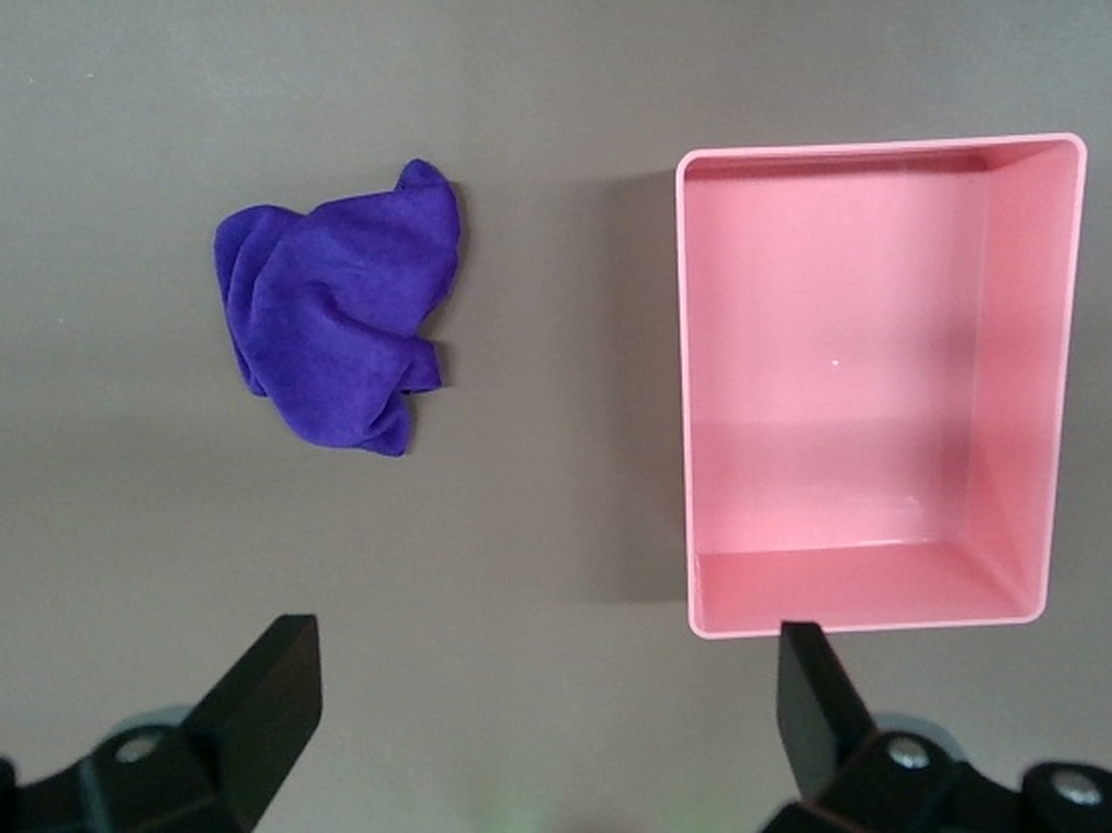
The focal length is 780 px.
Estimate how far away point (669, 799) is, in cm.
67.2
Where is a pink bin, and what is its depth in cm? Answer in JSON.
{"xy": [878, 289], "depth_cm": 56.5}
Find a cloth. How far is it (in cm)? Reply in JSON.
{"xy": [331, 289], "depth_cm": 54.9}
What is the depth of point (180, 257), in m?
0.567
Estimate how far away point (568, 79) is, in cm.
53.6
